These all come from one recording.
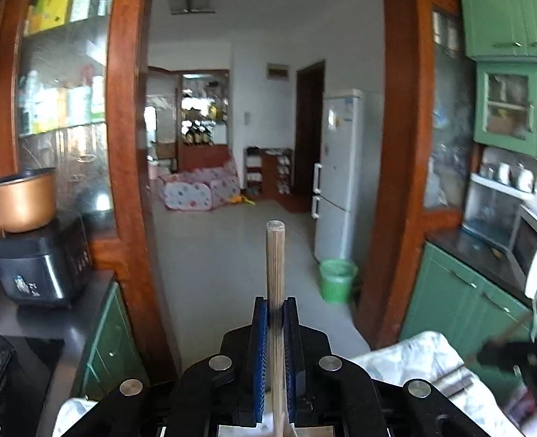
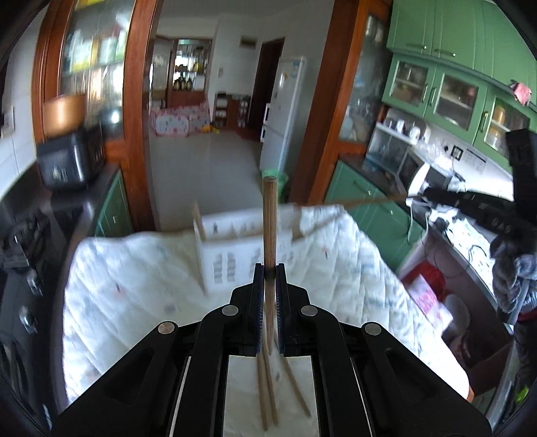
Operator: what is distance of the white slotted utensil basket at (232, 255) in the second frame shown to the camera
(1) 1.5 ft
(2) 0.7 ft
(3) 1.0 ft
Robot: 3
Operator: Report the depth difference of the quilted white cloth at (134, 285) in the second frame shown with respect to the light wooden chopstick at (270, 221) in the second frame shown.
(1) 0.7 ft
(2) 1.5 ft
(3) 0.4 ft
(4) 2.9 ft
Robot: 1
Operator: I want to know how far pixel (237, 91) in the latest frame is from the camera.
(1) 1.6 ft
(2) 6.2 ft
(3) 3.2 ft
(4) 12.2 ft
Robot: 4
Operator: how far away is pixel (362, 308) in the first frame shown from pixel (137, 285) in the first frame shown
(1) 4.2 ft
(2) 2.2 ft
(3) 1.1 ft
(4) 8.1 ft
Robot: 1
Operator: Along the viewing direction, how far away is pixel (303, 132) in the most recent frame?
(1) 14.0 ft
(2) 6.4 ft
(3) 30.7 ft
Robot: 2
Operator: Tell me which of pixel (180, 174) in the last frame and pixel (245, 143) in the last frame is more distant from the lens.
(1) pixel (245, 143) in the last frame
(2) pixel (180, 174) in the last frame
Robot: 1
